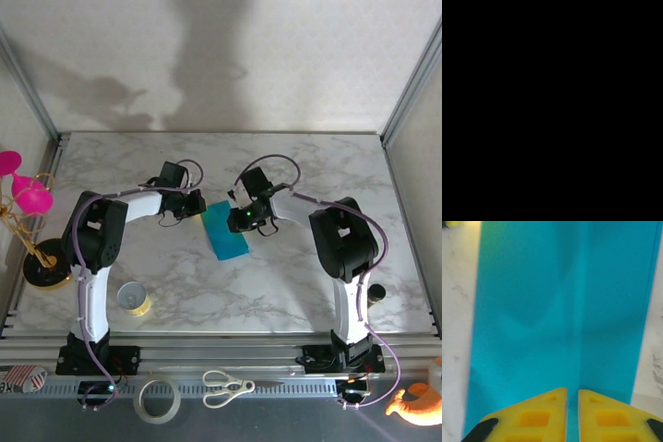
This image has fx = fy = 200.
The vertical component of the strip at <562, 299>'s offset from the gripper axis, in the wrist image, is 4.0 cm up.
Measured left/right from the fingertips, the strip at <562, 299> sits 0.5 cm left.
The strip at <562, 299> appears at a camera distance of 10.0 cm.
